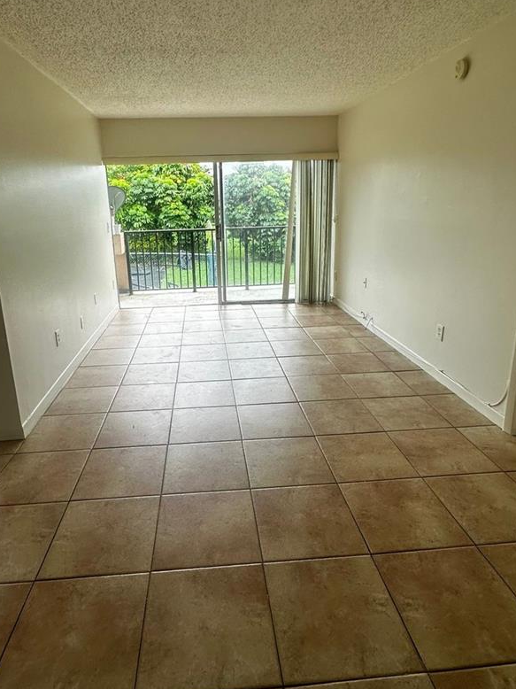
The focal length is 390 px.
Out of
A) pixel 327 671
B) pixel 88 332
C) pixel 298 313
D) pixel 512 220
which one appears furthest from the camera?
pixel 298 313

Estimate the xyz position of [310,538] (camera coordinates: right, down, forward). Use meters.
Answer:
(0.19, 0.74, 1.62)

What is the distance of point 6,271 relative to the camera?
6.49 feet

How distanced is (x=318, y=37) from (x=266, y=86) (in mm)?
1053

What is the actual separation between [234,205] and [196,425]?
157 inches

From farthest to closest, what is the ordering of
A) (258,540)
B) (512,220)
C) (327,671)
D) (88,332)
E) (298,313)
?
(298,313) → (88,332) → (512,220) → (258,540) → (327,671)

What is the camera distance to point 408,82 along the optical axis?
9.47ft

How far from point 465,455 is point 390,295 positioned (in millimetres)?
1752

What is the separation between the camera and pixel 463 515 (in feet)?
5.75

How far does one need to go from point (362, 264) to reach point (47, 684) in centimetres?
388

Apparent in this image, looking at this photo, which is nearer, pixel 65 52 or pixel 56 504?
pixel 56 504

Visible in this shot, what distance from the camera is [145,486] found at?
187 cm

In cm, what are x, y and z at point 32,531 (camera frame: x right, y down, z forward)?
(-93, 75, 161)

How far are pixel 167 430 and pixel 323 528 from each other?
1039 mm

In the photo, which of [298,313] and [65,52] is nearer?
[65,52]

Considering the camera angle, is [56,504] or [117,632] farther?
[56,504]

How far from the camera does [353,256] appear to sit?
172 inches

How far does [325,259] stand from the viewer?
16.3 ft

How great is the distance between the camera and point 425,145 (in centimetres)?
275

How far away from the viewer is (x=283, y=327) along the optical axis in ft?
13.6

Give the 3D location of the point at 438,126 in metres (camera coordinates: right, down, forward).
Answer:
(1.20, -1.49, 2.58)

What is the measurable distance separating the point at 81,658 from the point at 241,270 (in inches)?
194

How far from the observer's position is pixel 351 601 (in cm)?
140
